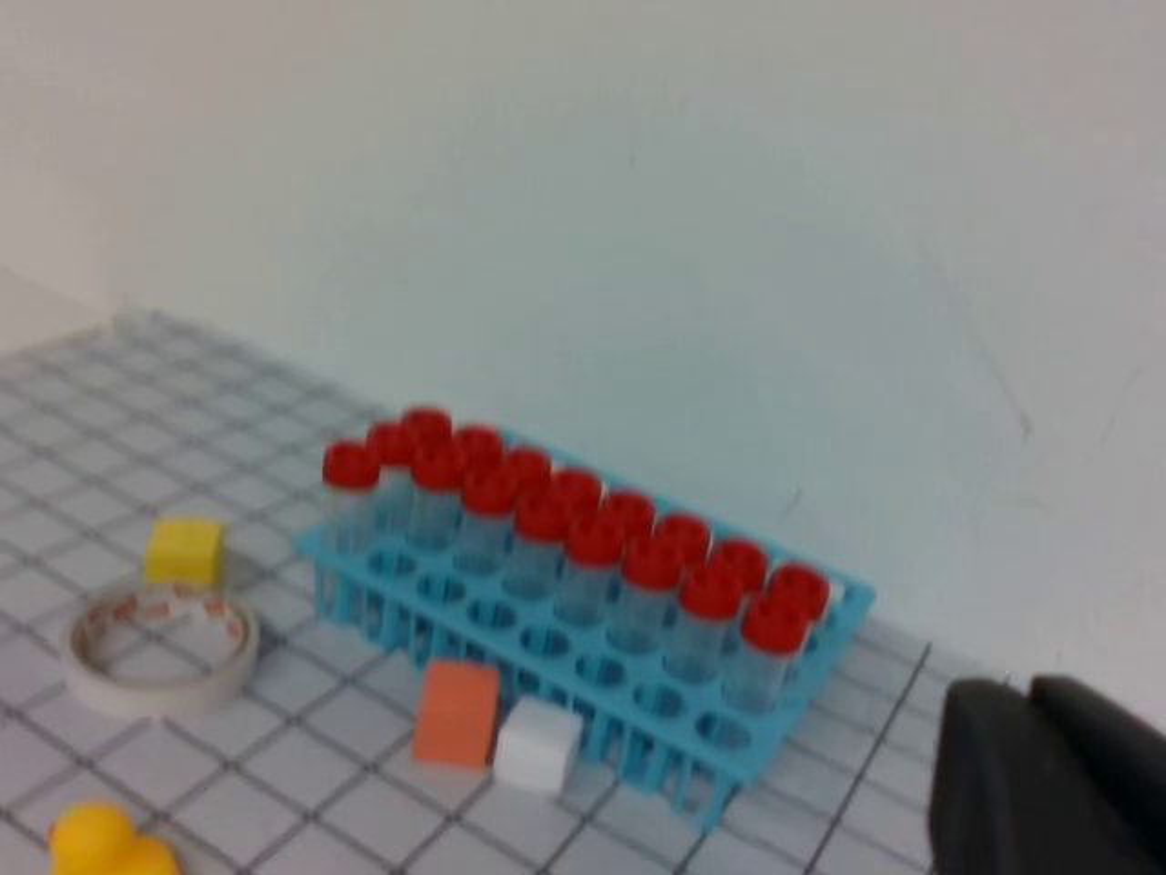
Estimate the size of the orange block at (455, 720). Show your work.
Actual size ≈ 4.5 cm
Edge pixels: (449, 762), (465, 663)
Apparent size = sqrt((465 - 449)^2 + (762 - 663)^2) = 100 px
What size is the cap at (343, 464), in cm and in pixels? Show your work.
Actual size ≈ 2.8 cm
Edge pixels: (322, 462), (378, 469)
Apparent size = sqrt((378 - 322)^2 + (469 - 462)^2) = 56 px
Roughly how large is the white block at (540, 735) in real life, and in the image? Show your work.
Actual size ≈ 3.9 cm
Edge pixels: (524, 788), (550, 705)
Apparent size = sqrt((550 - 524)^2 + (788 - 705)^2) = 87 px
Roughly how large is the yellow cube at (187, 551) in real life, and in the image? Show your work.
Actual size ≈ 3.5 cm
Edge pixels: (149, 548), (221, 555)
Apparent size = sqrt((221 - 149)^2 + (555 - 548)^2) = 72 px
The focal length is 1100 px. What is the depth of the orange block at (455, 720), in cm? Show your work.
Distance = focal length * actual size / apparent size = 1100 * 4.5 / 100 = 49.5 cm
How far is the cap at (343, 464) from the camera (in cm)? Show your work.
Distance = focal length * actual size / apparent size = 1100 * 2.8 / 56 = 55.0 cm
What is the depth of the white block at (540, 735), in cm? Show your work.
Distance = focal length * actual size / apparent size = 1100 * 3.9 / 87 = 49.3 cm
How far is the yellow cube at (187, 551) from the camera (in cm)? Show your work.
Distance = focal length * actual size / apparent size = 1100 * 3.5 / 72 = 53.5 cm
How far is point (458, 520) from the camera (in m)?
0.568
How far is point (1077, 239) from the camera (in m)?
0.573
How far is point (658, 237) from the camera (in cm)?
68.8
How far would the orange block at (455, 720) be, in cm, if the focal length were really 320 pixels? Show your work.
Distance = focal length * actual size / apparent size = 320 * 4.5 / 100 = 14.4 cm
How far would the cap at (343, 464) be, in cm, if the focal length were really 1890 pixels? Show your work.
Distance = focal length * actual size / apparent size = 1890 * 2.8 / 56 = 94.5 cm
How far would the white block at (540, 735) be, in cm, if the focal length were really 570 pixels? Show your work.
Distance = focal length * actual size / apparent size = 570 * 3.9 / 87 = 25.6 cm
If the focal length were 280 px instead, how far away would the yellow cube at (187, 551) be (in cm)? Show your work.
Distance = focal length * actual size / apparent size = 280 * 3.5 / 72 = 13.6 cm
